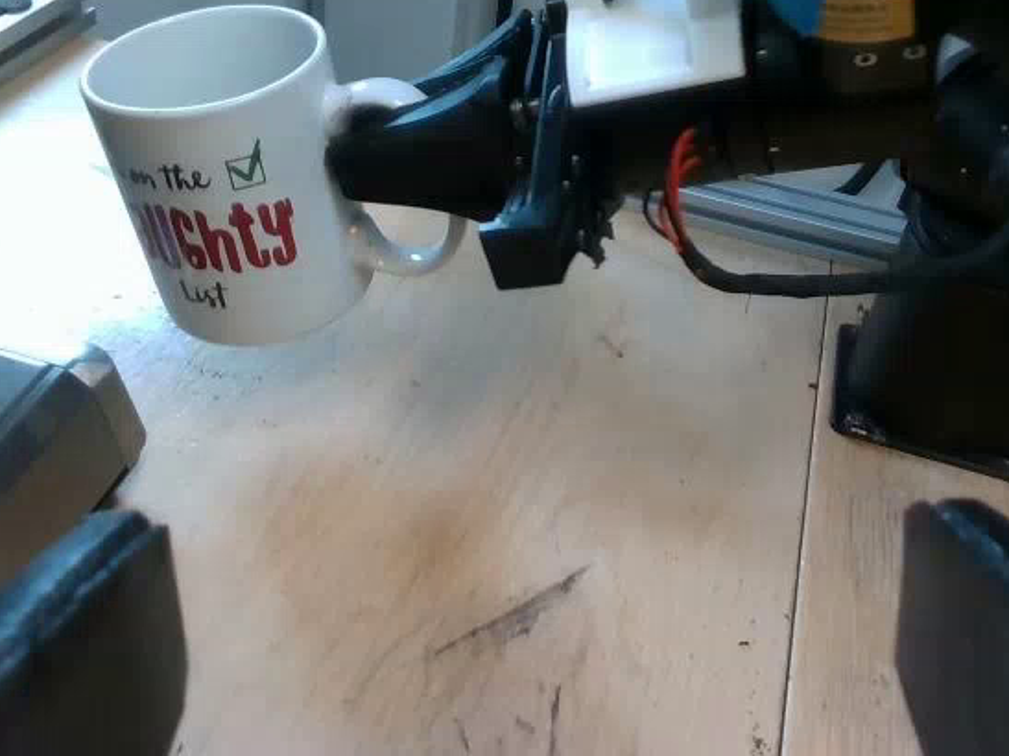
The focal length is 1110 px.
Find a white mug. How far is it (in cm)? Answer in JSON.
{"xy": [216, 106], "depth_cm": 33.6}
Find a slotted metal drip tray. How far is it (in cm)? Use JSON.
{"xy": [24, 441], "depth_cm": 34.4}
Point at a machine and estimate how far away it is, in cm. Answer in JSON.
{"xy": [853, 17], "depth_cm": 28.8}
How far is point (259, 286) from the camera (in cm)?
38.2
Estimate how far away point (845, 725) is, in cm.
36.9
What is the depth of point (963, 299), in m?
0.428
